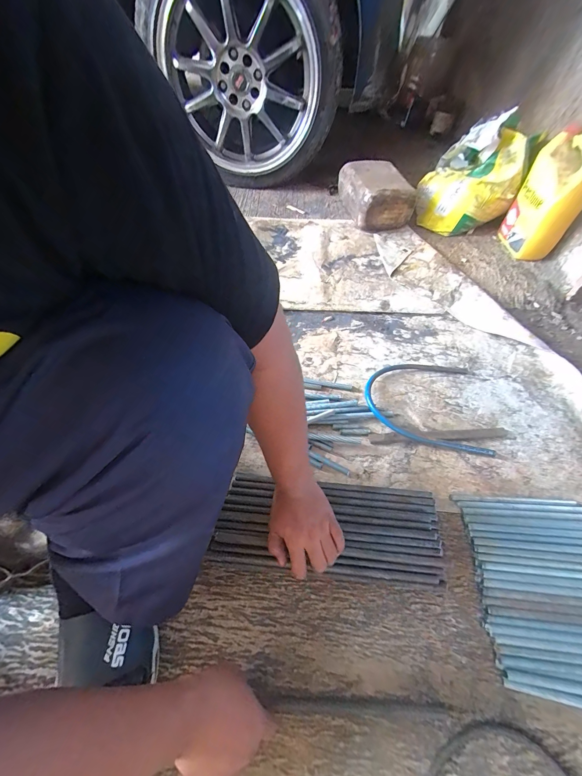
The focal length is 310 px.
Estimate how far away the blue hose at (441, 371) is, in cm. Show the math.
Opposite edges: (366, 383), (495, 456)
Physical size ≈ 30.8 cm
Size in pixels = √((495 - 366)² + (456 - 383)²) = 148 px
Depth = focal length × physical size / size in pixels = 310 × 30.8 / 148 = 64.5 cm
